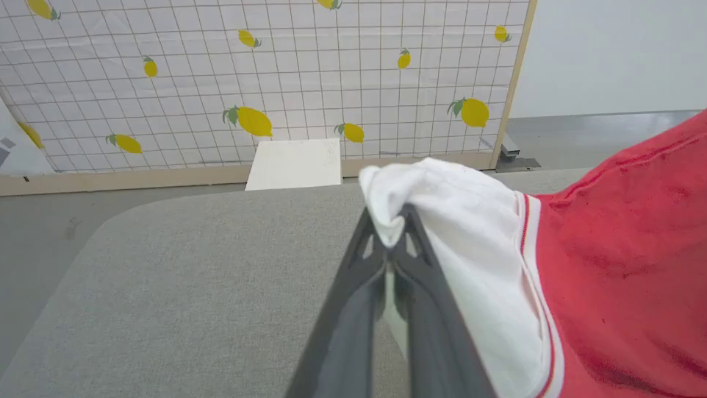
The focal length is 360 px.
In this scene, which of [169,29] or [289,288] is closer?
[289,288]

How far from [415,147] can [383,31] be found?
338mm

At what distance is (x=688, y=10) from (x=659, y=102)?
319 mm

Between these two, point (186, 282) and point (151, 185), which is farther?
point (151, 185)

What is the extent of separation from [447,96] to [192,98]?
0.641 m

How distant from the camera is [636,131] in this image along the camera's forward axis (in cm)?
120.1

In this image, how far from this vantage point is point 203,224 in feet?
1.480

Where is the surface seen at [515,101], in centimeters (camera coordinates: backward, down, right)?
(-112.0, -31.8, 52.4)

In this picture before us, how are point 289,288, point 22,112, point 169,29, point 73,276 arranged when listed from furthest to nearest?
1. point 22,112
2. point 169,29
3. point 73,276
4. point 289,288

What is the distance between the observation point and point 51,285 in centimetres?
83.4

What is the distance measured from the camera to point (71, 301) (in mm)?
388

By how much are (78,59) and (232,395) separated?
870mm

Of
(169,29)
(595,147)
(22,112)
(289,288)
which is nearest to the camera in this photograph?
(289,288)

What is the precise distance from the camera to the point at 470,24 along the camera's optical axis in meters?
0.802

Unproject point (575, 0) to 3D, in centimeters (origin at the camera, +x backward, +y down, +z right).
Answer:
(-91.9, -54.7, 61.0)

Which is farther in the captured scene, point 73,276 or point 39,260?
point 39,260

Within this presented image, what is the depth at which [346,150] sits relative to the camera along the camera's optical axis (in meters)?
1.016

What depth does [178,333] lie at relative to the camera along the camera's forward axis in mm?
339

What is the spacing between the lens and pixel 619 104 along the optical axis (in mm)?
1161

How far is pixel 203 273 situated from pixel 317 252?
12.1 cm

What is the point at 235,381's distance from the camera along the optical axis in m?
0.303

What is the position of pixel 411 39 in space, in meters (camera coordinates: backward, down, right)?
(-0.819, -0.374, 0.136)

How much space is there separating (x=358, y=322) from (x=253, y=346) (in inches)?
11.35
